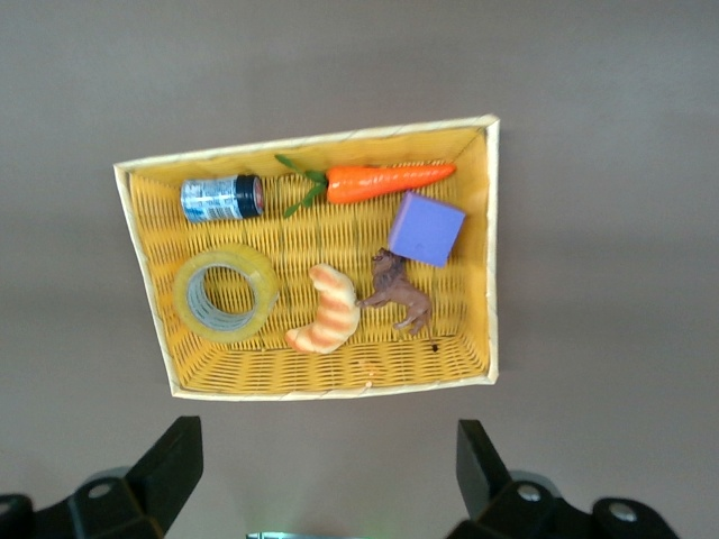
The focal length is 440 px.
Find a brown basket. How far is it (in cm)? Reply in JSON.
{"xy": [380, 362], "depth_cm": 53.7}
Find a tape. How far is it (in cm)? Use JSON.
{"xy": [220, 326], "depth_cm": 50.4}
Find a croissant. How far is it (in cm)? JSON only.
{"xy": [335, 322], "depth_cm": 51.3}
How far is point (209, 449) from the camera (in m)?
0.60
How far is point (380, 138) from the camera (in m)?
0.43
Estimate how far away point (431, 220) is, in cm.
45.5
